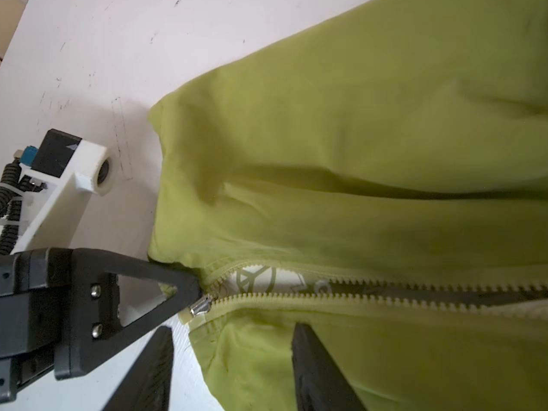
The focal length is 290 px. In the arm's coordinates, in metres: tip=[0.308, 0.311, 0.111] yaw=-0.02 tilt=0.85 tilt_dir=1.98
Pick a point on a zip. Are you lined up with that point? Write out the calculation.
Zip: pixel (301, 293)
Spot straight below the gripper: (288, 311)
Gap right in the picture: about 0.006 m
Gap up in the picture: about 0.008 m
Picture right, in the arm's axes = (cos(yaw), sin(yaw)) = (cos(-0.02), sin(-0.02)) = (1.000, -0.020)
Picture up, in the arm's axes = (-sin(yaw), cos(yaw)) = (0.020, 1.000)
Move = gap right * picture right + gap up * picture up = 0.006 * (1.000, -0.020) + 0.008 * (0.020, 1.000) = (0.006, 0.008) m
New position = tip + move = (0.308, 0.311) + (0.006, 0.008) = (0.314, 0.319) m
Length of the move = sqrt(0.006^2 + 0.008^2) = 0.010 m
Lined up (within 0.02 m)? 0.010 < 0.02, so yes
